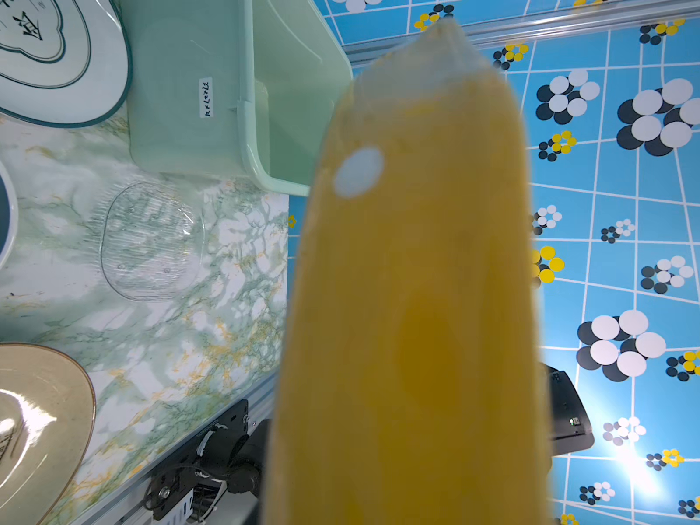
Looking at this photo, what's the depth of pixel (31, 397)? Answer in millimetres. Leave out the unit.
292
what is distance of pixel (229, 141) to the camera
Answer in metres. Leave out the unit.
0.285
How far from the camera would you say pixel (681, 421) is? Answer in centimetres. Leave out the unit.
56.8
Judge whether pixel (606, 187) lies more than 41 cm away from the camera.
yes
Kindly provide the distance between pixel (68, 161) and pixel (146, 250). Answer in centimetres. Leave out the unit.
12.3
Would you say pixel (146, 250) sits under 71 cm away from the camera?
yes
